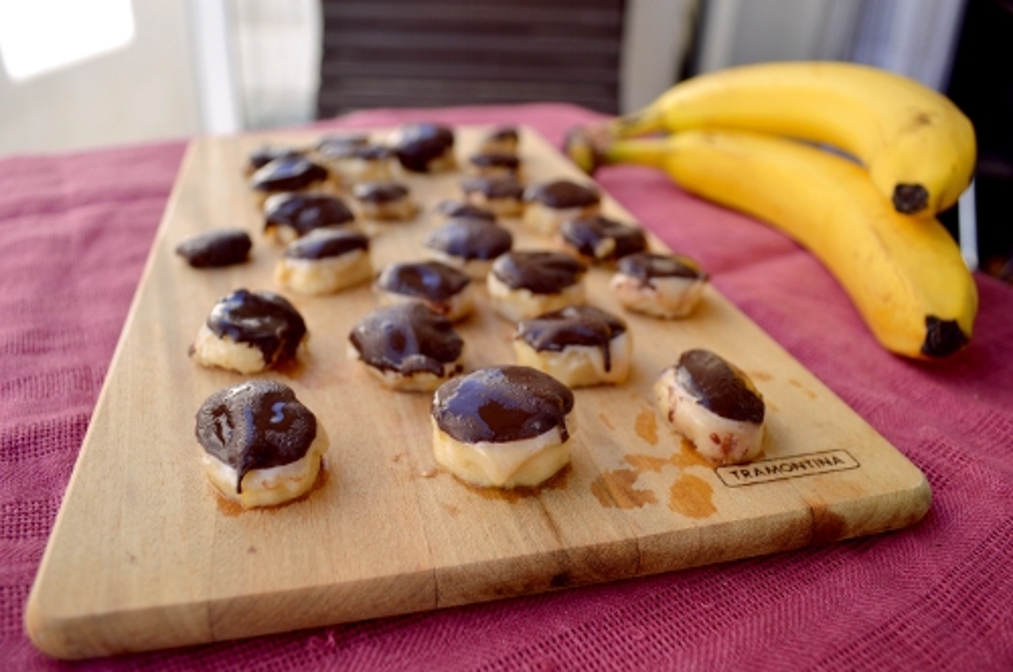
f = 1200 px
The image puts the yellow banana at (835, 118) at a depth of 490 millimeters.
In the depth comparison of the surface at (260, 571) and the surface at (819, 347), the closer one is the surface at (260, 571).
Taking depth into account, the surface at (819, 347) and the yellow banana at (835, 118) are 119 millimeters apart.
Between the bite-sized dessert at (503, 428) and the wooden cutting board at (385, 462), the distance is 39 millimeters.
Straight-line distance, the surface at (260, 571) to the surface at (687, 482): 120 millimeters.
The distance between the lens and the bite-sized dessert at (503, 428) is 324 millimeters.
